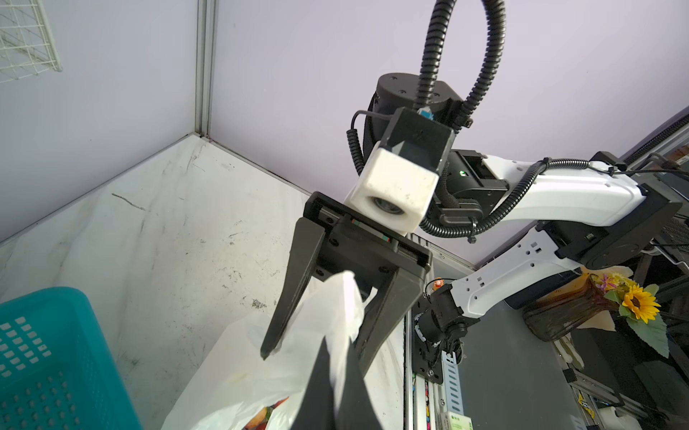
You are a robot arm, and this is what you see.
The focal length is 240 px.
Measured from the camera, the farther of pixel x=343, y=247 and pixel x=248, y=208 is pixel x=248, y=208.
Going straight from pixel x=343, y=247 to pixel x=137, y=242 covers 18.3 inches.
The camera sees pixel x=137, y=242 at a depth of 17.7 inches.
The nearer to the camera, of pixel x=265, y=95 and pixel x=434, y=359, is pixel x=434, y=359.
In camera coordinates, pixel x=403, y=368 has a depth of 19.9 inches.
